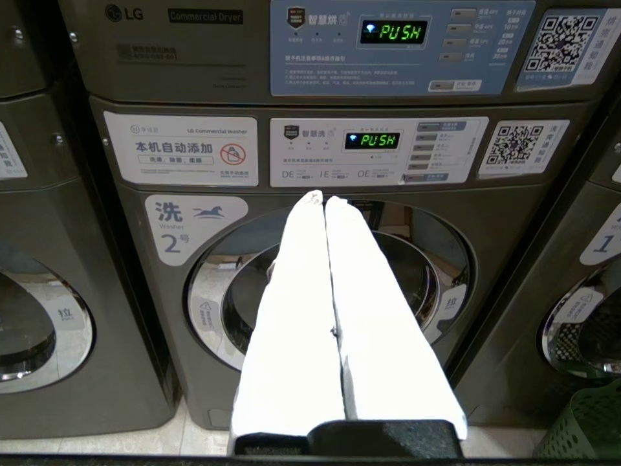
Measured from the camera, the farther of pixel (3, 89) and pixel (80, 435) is pixel (80, 435).
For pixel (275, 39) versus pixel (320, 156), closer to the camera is pixel (275, 39).
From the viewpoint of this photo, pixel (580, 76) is 53.4 centimeters away.
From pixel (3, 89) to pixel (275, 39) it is 32.6 centimeters.
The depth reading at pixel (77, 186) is 60.4 centimeters.
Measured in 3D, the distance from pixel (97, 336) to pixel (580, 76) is 90.3 centimeters.
